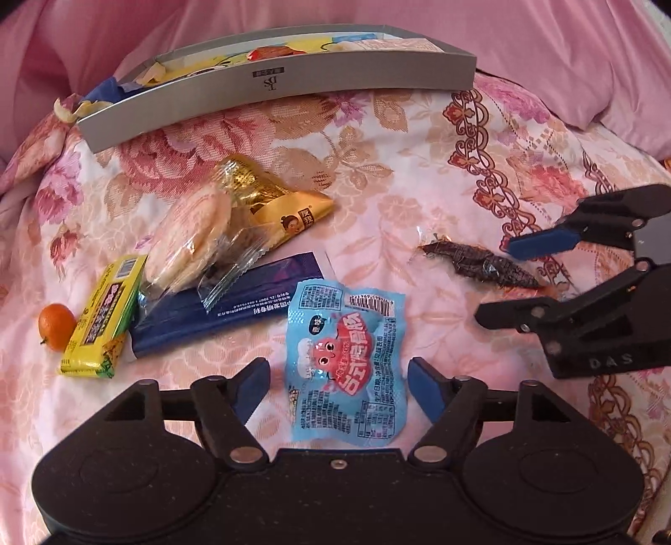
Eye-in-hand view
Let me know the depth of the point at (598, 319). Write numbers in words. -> Ten centimetres.
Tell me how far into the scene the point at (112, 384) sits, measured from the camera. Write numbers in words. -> Fifteen centimetres.
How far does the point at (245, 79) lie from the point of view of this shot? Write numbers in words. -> Eighteen centimetres.
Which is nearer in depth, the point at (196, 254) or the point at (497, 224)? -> The point at (196, 254).
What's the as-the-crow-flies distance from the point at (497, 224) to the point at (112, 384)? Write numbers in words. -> Thirty centimetres.
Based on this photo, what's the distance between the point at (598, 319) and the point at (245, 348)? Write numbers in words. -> Eighteen centimetres.
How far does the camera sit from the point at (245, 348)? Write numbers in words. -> Seventeen centimetres.
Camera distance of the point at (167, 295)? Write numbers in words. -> Seventeen centimetres.
